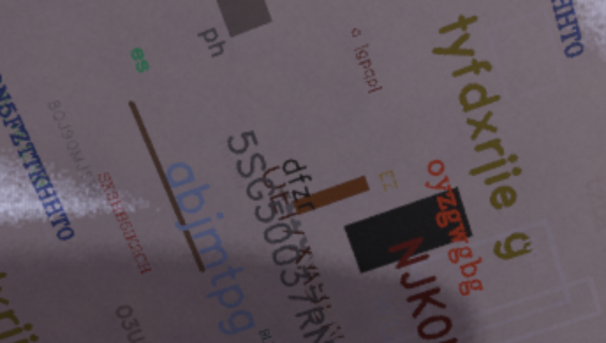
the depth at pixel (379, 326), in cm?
11.5 cm
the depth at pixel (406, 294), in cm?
11.4 cm
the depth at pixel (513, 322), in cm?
11.5 cm
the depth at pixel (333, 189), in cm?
11.0 cm
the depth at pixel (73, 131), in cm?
10.7 cm
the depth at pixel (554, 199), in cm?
11.1 cm
